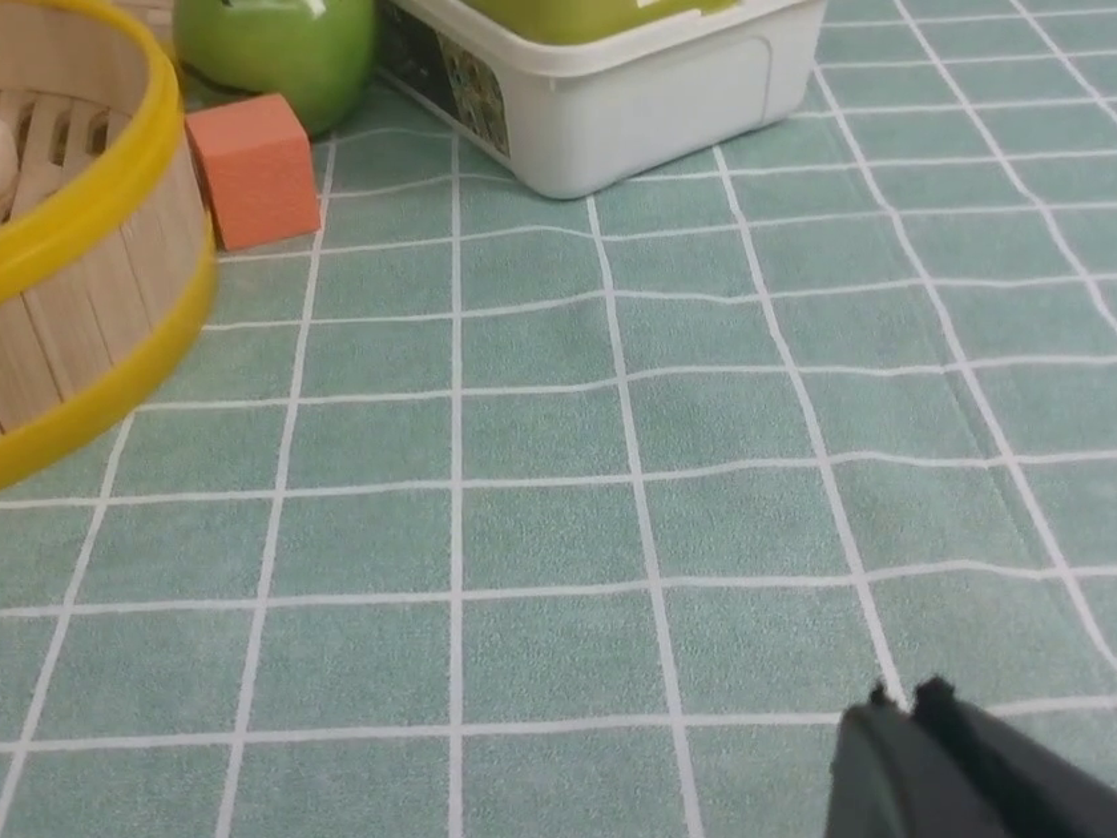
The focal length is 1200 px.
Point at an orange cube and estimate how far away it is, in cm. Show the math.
Position in the image: (250, 170)
Edge pixels: (240, 101), (273, 242)
Apparent size = sqrt((273 - 240)**2 + (242 - 101)**2) = 145 px
True size ~ 4.7 cm
Depth = focal length * true size / apparent size = 1200 * 4.7 / 145 = 38.9 cm
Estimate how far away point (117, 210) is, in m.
0.329
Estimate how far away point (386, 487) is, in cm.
32.4
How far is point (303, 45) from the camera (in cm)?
42.6
